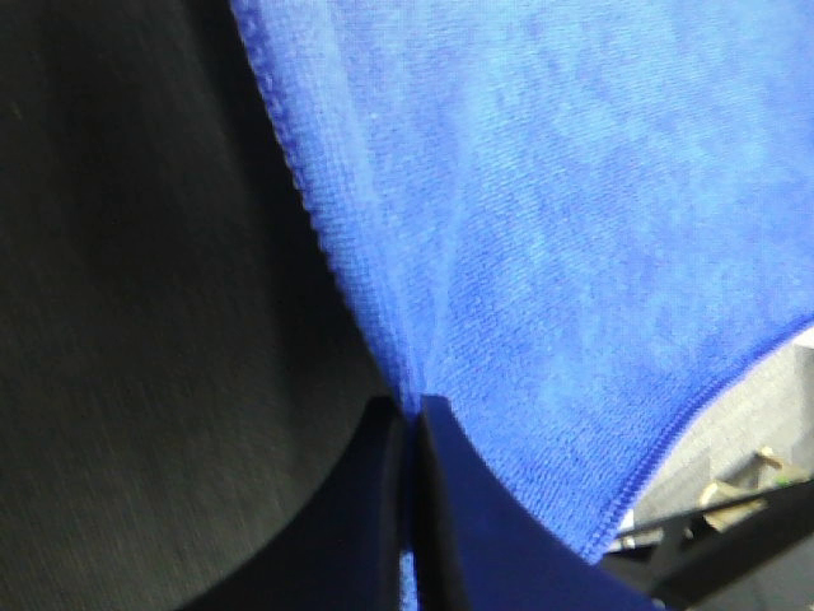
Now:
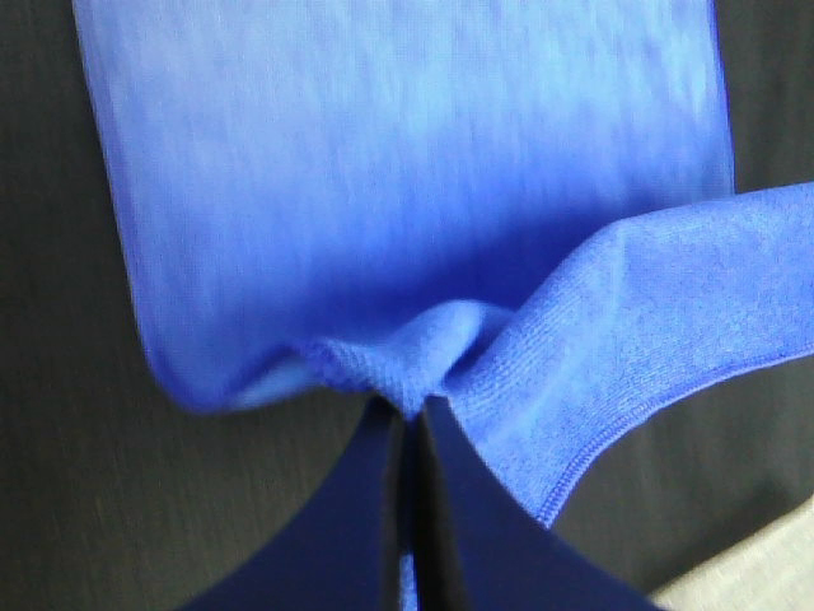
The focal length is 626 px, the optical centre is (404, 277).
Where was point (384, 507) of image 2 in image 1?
on the gripper
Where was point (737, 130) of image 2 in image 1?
out of view
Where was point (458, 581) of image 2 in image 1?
on the gripper
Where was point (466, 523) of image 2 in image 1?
on the gripper
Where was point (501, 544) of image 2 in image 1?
on the gripper
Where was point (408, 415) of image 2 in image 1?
on the gripper
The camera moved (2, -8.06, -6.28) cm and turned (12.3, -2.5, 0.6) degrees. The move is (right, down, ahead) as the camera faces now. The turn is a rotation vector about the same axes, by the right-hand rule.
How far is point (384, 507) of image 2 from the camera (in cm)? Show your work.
Match in image 1: it moves with the camera, so can't triangulate
Depth ≈ 8.0 cm
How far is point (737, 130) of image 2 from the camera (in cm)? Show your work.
Match in image 1: out of view, so can't triangulate
Depth ≈ 38.4 cm
